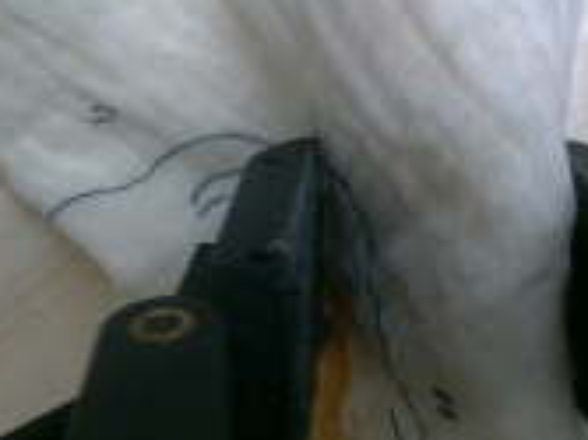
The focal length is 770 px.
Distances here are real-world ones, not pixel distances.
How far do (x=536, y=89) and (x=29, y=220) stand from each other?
7.5 centimetres

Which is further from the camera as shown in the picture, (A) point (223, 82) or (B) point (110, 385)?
(A) point (223, 82)

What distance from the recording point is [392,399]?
3.60 inches

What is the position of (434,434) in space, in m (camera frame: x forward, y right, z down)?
(0.088, 0.016, 0.024)

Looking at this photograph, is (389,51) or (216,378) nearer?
(216,378)

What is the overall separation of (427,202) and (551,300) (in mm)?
17

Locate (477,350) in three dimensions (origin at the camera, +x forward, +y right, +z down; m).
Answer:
(0.083, 0.020, 0.014)

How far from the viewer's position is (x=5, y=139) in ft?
0.341

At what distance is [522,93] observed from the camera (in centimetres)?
8.1

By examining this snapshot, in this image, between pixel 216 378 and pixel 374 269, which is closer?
pixel 216 378

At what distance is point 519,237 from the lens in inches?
3.19

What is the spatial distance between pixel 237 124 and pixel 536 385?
48 millimetres

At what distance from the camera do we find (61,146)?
100 millimetres

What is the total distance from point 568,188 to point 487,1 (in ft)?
0.075

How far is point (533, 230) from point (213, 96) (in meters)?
0.043

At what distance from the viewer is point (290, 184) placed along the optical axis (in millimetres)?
84

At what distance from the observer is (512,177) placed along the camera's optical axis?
0.263ft

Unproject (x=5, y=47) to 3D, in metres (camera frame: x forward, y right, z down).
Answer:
(0.098, -0.036, -0.022)

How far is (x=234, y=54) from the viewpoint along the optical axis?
9.8 centimetres

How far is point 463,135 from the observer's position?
0.081m

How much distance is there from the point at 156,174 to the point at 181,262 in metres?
0.012
